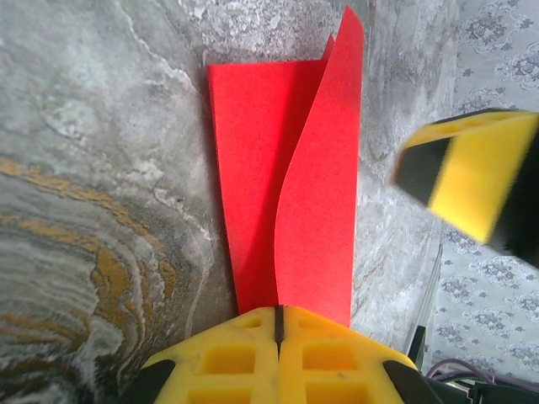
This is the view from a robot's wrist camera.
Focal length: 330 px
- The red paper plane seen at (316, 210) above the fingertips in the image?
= yes
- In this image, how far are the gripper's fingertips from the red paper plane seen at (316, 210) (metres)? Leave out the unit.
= 0.037
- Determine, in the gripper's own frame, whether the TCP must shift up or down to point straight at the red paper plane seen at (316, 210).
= up
